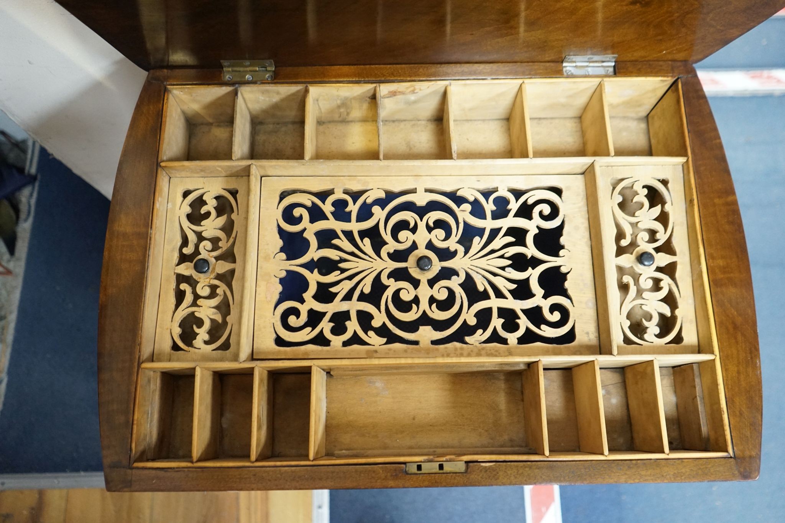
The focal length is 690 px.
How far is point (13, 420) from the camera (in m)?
0.816
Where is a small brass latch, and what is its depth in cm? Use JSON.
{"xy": [436, 467], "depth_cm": 55.3}
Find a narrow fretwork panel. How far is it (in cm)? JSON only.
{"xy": [424, 265], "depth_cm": 60.1}
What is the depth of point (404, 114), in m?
0.668
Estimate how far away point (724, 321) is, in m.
0.572
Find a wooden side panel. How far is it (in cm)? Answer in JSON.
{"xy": [126, 284], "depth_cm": 57.3}
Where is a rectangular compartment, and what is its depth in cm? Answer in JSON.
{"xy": [417, 415], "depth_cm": 62.2}
